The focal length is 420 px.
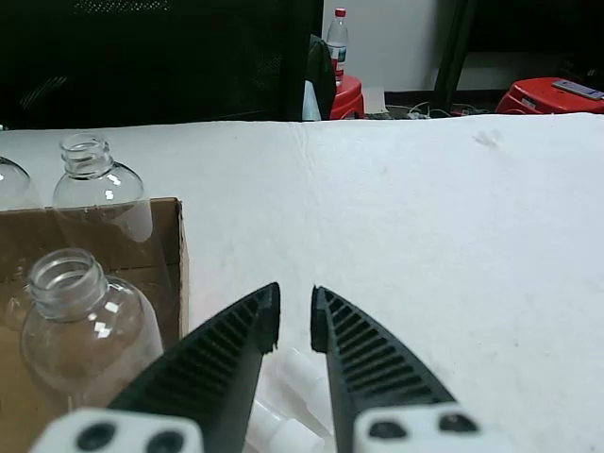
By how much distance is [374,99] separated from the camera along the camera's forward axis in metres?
2.262

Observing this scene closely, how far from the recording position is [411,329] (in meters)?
0.268

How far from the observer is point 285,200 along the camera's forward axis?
0.365 metres

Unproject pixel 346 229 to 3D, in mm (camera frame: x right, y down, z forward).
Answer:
(28, 2, 340)

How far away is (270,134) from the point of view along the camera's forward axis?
1.480ft

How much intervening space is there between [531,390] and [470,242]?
0.125m

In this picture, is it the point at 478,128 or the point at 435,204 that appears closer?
the point at 435,204

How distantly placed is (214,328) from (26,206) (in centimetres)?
18.1

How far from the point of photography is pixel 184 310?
231 mm

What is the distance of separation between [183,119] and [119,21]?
0.507 ft

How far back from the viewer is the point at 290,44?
584 millimetres

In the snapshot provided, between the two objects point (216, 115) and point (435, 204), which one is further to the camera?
point (216, 115)

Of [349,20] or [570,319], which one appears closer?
[570,319]

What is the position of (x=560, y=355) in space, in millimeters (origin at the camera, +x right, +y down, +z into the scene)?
(150, 78, 258)

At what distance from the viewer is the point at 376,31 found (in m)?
2.031

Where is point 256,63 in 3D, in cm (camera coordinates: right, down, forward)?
(-7.9, -22.9, 59.7)

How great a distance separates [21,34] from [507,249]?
0.582 m

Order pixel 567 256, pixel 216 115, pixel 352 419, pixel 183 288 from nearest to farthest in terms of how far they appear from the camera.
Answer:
pixel 352 419
pixel 183 288
pixel 567 256
pixel 216 115

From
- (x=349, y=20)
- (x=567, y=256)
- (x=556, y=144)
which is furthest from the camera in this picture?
(x=349, y=20)

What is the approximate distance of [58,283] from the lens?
133 millimetres

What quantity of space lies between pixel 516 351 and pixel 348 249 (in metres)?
0.129

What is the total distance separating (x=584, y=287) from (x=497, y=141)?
0.209 metres

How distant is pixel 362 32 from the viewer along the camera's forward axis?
2.023m
